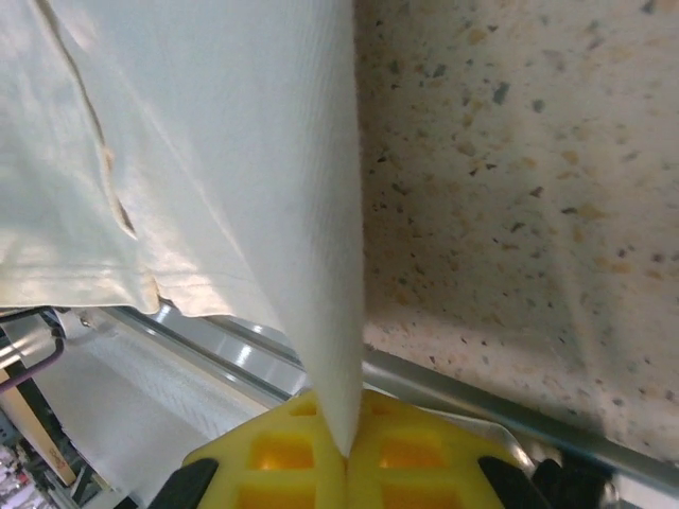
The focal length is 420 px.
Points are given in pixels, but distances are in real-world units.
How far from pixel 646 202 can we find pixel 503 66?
35 millimetres

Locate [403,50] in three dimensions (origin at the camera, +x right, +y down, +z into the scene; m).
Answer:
(0.013, -0.044, 0.087)

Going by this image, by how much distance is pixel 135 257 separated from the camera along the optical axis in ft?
0.62

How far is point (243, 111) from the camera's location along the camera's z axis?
10.6 cm

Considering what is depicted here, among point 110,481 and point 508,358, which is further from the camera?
point 110,481

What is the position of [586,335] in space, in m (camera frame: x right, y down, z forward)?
(0.054, 0.017, 0.090)

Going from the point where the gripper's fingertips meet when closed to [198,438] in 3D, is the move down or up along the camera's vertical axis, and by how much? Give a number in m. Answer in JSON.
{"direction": "down", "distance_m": 0.091}

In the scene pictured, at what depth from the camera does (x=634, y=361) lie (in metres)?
0.09

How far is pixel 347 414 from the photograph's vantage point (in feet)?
0.25

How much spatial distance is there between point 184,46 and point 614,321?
0.415ft

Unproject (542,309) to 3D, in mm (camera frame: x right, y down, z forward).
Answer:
(46, 11, 93)

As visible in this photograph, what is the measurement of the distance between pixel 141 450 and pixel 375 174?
438 millimetres

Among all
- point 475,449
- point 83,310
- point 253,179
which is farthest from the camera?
point 83,310

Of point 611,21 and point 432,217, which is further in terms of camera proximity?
point 432,217

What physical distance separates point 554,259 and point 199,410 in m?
0.24

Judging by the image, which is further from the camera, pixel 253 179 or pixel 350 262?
pixel 253 179

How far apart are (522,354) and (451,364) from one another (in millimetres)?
21

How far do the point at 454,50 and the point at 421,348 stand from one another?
0.257ft

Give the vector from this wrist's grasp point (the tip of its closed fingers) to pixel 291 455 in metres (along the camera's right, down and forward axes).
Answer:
(-0.010, 0.000, -0.021)

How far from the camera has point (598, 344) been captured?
0.09 m

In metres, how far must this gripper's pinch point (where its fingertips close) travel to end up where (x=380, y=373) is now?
0.04

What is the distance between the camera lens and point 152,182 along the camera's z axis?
154 millimetres

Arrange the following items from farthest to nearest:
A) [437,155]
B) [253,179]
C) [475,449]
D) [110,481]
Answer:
1. [110,481]
2. [253,179]
3. [437,155]
4. [475,449]

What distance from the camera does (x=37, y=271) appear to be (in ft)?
0.78

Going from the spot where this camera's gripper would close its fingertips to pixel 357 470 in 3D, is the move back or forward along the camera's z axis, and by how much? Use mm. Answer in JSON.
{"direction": "back", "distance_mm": 33}

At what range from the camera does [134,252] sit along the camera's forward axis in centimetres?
18.7

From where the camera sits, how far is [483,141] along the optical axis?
0.09 meters
